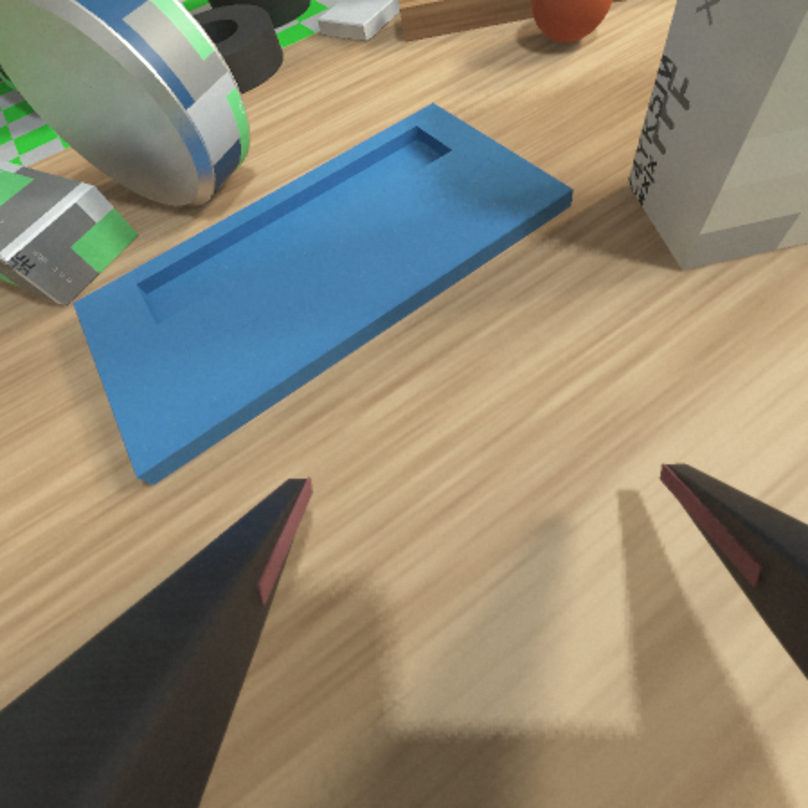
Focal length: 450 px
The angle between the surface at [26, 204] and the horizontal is 0°.
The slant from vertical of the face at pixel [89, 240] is 0°.
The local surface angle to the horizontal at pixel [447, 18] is 90°.
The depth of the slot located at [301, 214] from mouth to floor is 6 millimetres.
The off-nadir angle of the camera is 29°.
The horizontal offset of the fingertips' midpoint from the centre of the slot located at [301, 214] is 134 millimetres.
